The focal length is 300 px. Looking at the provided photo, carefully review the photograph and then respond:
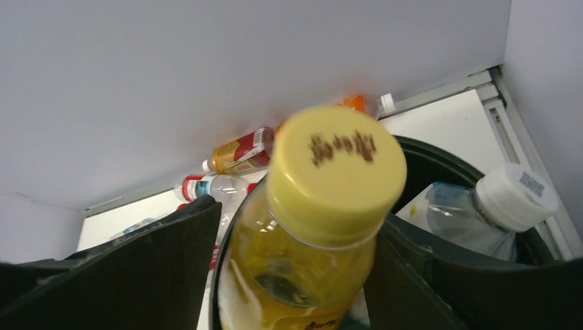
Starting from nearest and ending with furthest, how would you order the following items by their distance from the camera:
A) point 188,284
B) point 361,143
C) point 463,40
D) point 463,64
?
point 361,143 < point 188,284 < point 463,40 < point 463,64

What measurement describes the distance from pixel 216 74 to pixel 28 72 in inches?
11.12

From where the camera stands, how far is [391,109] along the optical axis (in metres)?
0.491

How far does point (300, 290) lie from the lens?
0.103 m

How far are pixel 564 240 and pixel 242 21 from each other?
0.492 m

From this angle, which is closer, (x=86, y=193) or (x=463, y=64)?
(x=463, y=64)

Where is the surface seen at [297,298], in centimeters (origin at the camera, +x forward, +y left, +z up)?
(10.5, -0.3, -4.8)

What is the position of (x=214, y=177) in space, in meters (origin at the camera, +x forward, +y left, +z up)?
(0.617, 0.156, -0.029)

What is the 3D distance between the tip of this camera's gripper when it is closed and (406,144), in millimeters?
112

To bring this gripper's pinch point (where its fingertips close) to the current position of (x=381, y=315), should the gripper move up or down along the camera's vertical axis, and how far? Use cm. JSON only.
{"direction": "down", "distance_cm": 3.5}

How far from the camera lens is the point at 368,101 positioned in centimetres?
50.9

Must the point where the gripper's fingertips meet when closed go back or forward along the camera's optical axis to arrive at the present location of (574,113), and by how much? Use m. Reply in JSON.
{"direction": "forward", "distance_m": 0.161}

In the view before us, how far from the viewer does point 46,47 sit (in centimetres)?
40.7

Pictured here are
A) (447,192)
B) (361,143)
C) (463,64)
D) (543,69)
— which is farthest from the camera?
(463,64)

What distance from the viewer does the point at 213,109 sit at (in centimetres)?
54.2

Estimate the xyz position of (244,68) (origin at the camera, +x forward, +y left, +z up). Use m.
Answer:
(0.456, 0.069, 0.146)

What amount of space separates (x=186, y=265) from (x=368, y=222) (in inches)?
2.65

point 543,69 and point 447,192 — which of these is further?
point 543,69

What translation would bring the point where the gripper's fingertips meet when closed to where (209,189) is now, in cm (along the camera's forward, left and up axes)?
(45.5, 16.0, -3.4)

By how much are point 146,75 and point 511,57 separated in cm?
54.8

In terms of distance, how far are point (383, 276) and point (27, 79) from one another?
23.25 inches

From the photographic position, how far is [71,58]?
0.425 metres

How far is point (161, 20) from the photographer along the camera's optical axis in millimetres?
378

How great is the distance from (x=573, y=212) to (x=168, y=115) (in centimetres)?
62.7

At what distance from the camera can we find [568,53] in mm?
295

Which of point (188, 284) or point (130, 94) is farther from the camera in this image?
point (130, 94)

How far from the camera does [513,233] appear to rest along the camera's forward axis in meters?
0.151
